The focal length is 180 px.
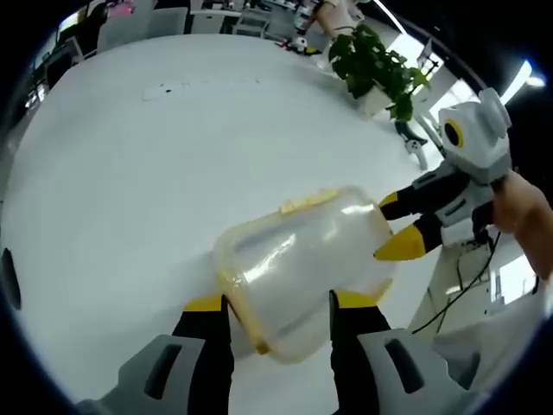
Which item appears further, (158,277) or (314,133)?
(314,133)

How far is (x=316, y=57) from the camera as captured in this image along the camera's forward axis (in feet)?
2.137

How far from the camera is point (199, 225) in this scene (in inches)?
7.15

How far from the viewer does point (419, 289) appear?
0.898ft

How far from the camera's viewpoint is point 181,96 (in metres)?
0.253

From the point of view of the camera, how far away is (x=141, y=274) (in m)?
0.134

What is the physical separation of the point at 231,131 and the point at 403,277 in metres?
0.387

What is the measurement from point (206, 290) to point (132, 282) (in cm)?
8.1

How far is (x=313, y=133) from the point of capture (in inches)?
13.07

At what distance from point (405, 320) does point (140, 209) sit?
0.436 meters

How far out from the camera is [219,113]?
0.866 ft

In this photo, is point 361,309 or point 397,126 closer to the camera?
point 361,309

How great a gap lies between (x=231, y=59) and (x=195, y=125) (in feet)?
1.124

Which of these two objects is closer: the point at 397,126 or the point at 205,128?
the point at 205,128

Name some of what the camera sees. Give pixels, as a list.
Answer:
- yellow latch (309,201)
- clear plastic container (302,251)
- potted green plant (376,60)
- white table (121,173)

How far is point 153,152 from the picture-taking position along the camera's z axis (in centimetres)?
19.2

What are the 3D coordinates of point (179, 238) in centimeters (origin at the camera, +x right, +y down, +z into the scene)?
(-10.5, 3.1, 16.7)

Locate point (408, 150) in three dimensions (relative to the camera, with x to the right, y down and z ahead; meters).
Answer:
(0.496, -0.228, 0.565)
